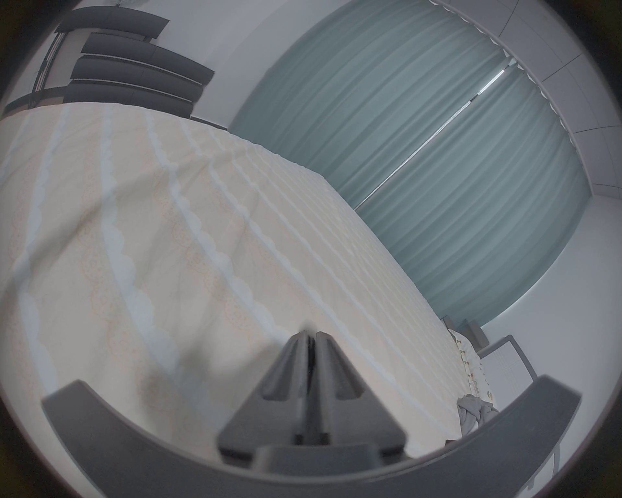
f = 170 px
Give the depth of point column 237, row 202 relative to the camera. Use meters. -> Approx. 0.216 meters
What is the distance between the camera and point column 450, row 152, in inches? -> Approx. 35.4 inches
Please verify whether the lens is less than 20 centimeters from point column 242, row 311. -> Yes
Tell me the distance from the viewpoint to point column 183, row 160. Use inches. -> Approx. 7.2 inches
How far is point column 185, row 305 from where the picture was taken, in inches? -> Approx. 3.8 inches
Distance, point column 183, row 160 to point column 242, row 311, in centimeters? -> Approx. 21.9 centimeters
